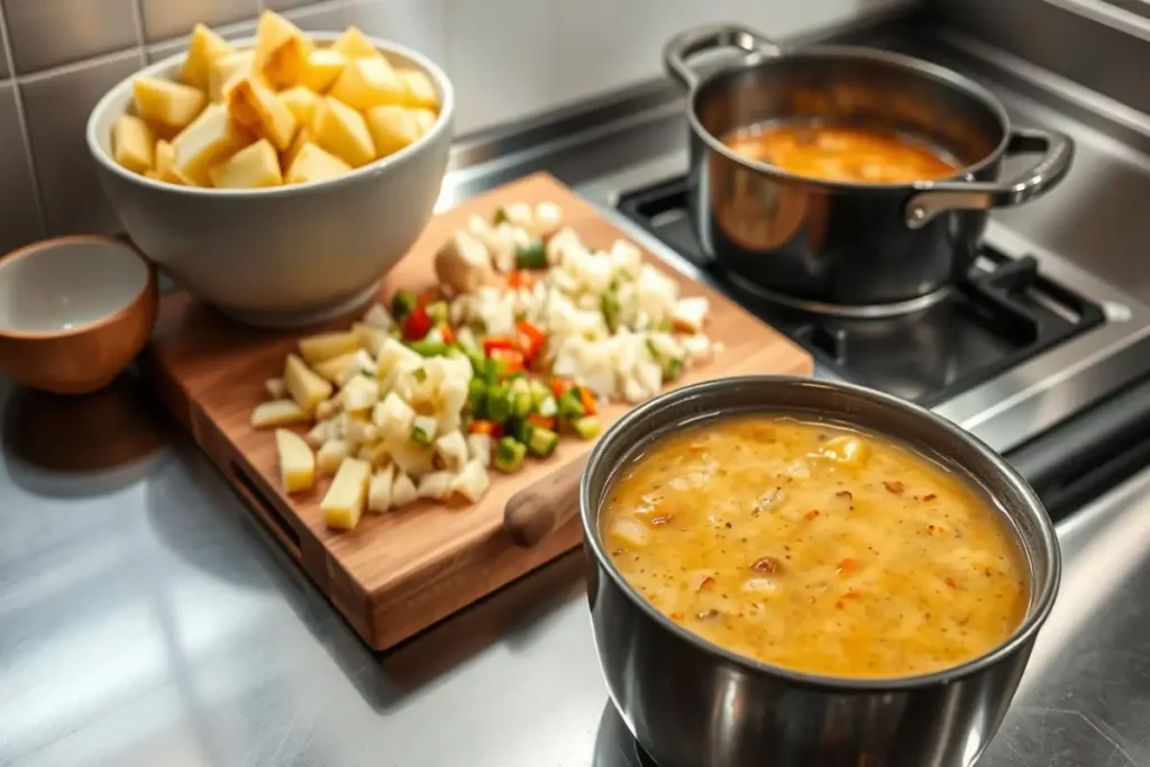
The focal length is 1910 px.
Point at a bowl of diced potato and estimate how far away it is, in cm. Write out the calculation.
Pixel: (277, 166)
Endpoints: (101, 181), (446, 149)
Span in pixels = sqrt((446 - 101)^2 + (181 - 149)^2) = 346 px
Physical span: about 20.9 cm
Distance = focal length * physical span / span in pixels = 1910 * 20.9 / 346 = 115.4 cm
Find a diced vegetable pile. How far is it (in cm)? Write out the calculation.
Pixel: (480, 366)
Endpoints: (280, 456), (676, 283)
Span in pixels = sqrt((676 - 280)^2 + (456 - 283)^2) = 432 px
Physical span: about 26.3 cm
Distance = focal length * physical span / span in pixels = 1910 * 26.3 / 432 = 116.3 cm
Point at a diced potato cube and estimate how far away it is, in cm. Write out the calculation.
Pixel: (207, 144)
Endpoints: (179, 174), (230, 120)
Span in pixels = sqrt((230 - 179)^2 + (174 - 120)^2) = 74 px
Physical span: about 4.4 cm
Distance = focal length * physical span / span in pixels = 1910 * 4.4 / 74 = 113.6 cm
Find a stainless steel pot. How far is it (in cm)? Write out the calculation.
Pixel: (832, 215)
Endpoints: (691, 143), (1050, 188)
Span in pixels = sqrt((1050 - 691)^2 + (188 - 143)^2) = 362 px
Physical span: about 23.8 cm
Distance = focal length * physical span / span in pixels = 1910 * 23.8 / 362 = 125.6 cm
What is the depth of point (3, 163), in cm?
121.8
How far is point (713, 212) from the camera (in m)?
1.268
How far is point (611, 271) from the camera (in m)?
1.232
